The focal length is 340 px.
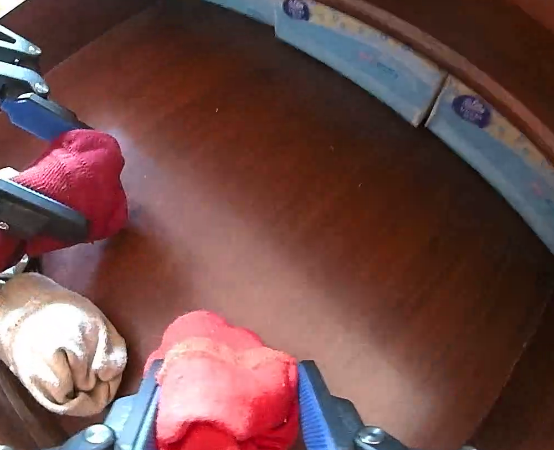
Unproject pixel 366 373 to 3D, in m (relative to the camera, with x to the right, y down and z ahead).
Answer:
(0.041, 0.063, 0.135)

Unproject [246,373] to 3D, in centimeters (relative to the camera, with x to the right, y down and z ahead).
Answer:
(-0.8, 4.4, 9.3)

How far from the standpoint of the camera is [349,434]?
0.224ft

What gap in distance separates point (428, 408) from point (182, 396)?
113 mm

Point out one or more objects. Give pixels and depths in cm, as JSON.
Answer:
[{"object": "drawer", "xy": [283, 133], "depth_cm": 19.0}]

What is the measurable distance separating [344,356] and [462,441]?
76 millimetres

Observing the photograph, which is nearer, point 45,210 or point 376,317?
point 45,210

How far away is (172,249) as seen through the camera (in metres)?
0.159

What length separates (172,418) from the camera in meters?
0.073

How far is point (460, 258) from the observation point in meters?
0.159

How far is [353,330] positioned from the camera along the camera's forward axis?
0.470 feet

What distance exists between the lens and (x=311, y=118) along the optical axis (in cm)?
19.5

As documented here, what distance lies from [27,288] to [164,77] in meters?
0.165

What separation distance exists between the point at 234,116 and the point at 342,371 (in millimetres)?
150

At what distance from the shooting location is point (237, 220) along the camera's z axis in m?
0.166

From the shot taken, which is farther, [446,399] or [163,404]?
[446,399]

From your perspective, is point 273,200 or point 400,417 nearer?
point 400,417

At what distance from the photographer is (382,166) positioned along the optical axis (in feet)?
0.595
